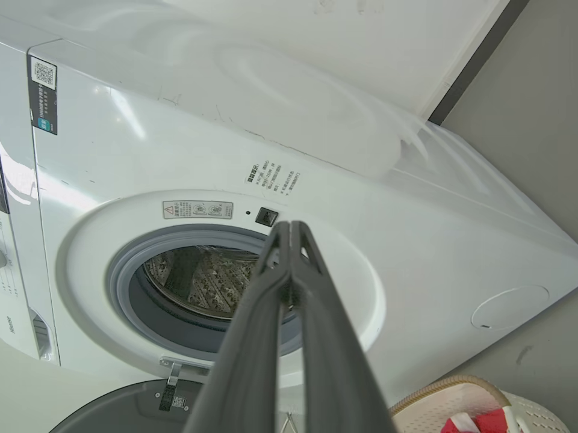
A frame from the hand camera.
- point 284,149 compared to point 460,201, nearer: point 284,149
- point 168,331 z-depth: 53.9 centimeters
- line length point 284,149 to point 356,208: 10.3 centimeters
